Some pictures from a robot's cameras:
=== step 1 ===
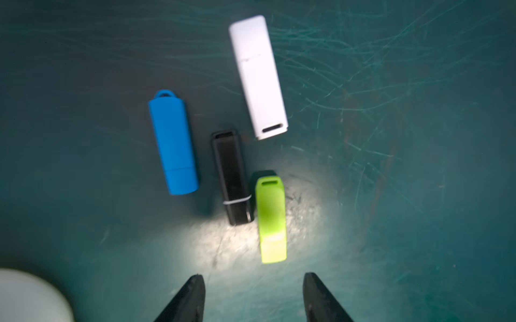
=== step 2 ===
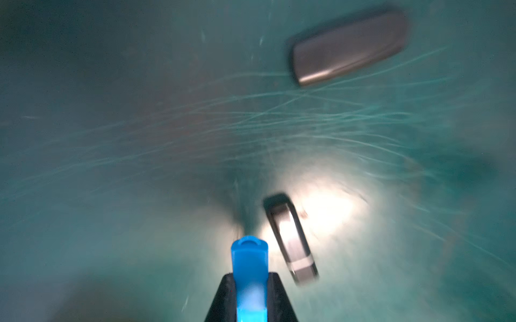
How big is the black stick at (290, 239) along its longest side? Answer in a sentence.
Based on the photo, the length of the black stick at (290, 239) is estimated at 63 mm.
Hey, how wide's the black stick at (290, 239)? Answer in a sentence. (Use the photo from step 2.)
Measured across, the black stick at (290, 239) comes to 18 mm.
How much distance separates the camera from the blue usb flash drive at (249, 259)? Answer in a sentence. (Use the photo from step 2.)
The distance between the lens and the blue usb flash drive at (249, 259) is 84 mm.
